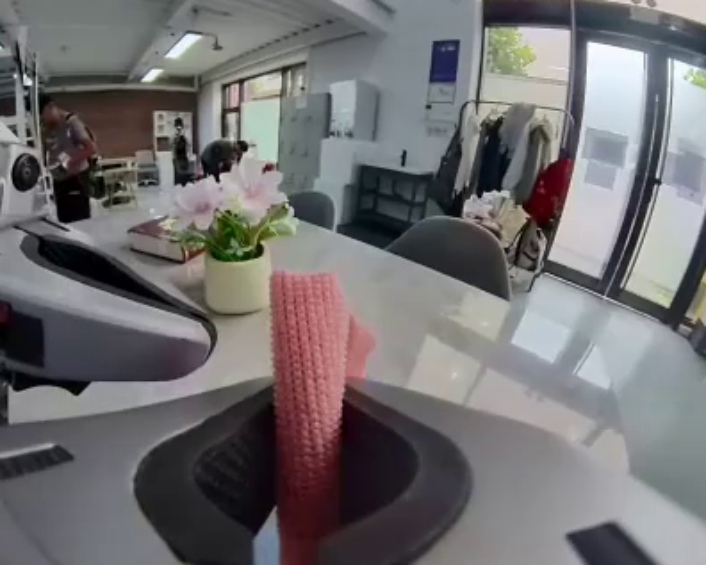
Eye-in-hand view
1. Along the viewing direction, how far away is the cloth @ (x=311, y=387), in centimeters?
7.6
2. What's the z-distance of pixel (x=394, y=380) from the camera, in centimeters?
30.2
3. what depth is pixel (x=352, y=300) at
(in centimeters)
43.4
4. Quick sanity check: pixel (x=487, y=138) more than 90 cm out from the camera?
Yep
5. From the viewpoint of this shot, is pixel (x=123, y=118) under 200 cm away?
Nope
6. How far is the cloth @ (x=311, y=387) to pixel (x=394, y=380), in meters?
0.247
